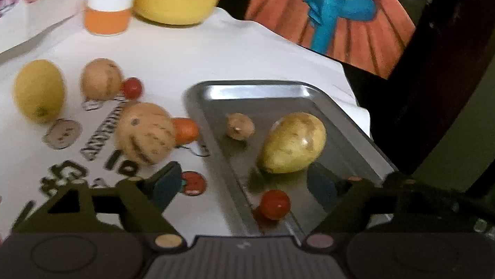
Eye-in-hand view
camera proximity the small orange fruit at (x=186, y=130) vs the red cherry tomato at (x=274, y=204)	the red cherry tomato
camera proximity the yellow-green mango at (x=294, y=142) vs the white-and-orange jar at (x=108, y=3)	the yellow-green mango
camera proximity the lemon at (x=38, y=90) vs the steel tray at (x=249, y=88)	the lemon
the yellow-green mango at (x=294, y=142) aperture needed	5 centimeters
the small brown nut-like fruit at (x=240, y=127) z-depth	25 centimeters
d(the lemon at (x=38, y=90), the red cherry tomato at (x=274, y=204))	22 centimeters
